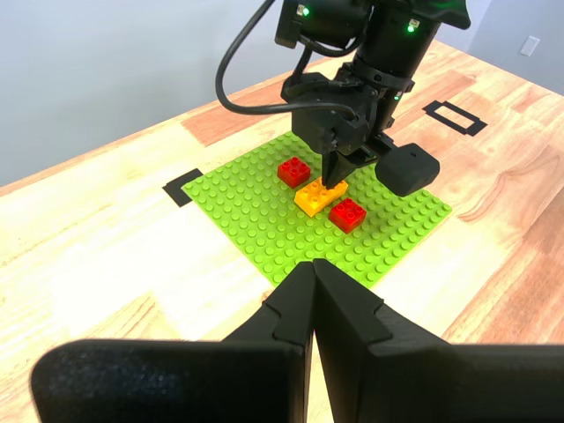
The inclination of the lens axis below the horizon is 49°.
